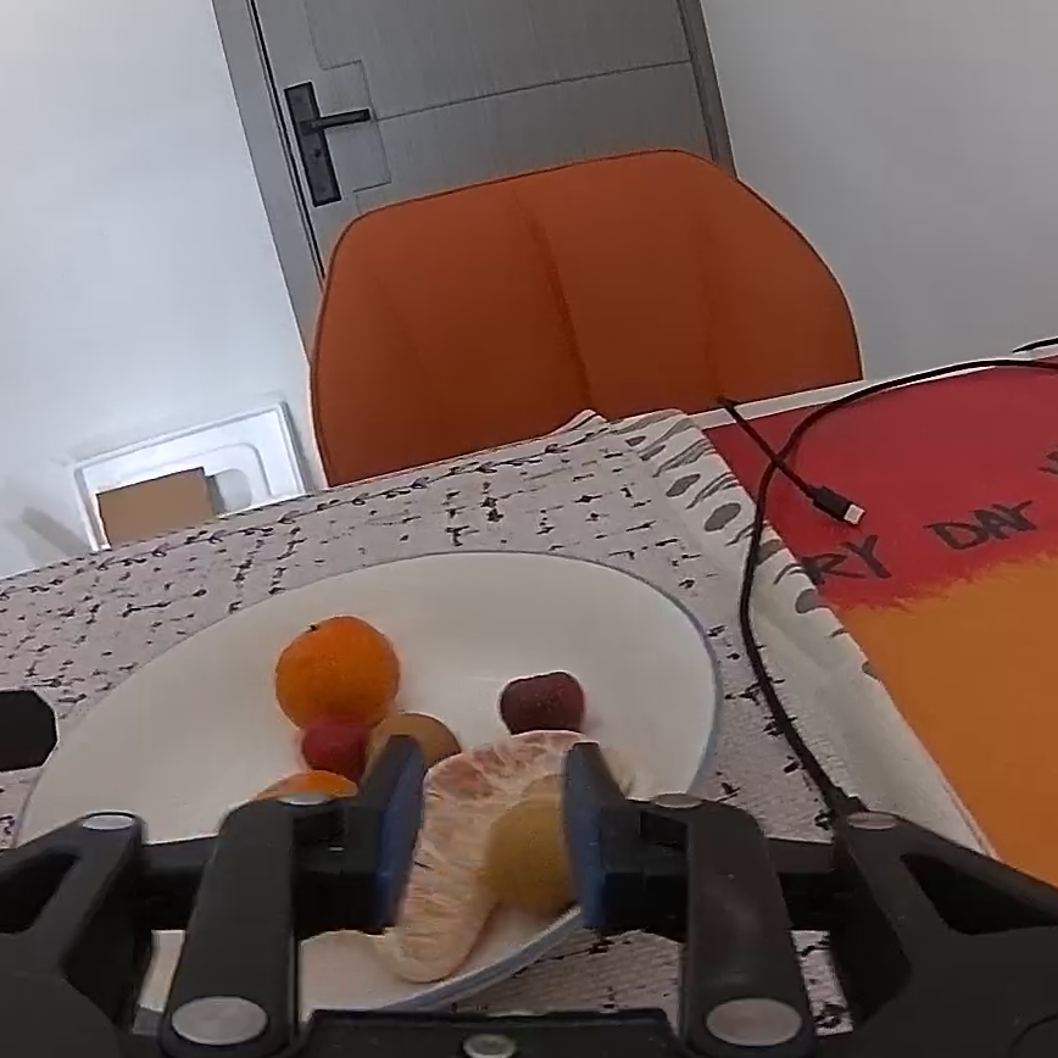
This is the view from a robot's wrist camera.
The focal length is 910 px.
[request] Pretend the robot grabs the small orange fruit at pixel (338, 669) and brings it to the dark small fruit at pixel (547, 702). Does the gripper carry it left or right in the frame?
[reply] right
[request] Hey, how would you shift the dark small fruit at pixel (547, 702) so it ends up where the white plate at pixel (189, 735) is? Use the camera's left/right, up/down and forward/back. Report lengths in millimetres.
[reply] left by 120 millimeters, down by 20 millimeters and forward by 34 millimeters
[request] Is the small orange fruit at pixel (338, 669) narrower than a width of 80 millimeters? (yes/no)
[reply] yes
